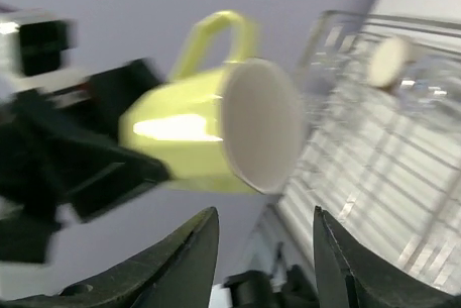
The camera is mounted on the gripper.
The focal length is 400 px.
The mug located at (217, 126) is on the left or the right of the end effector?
Left for the mug located at (217, 126).

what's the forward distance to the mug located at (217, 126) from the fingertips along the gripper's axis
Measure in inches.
Something like 2.8 inches.

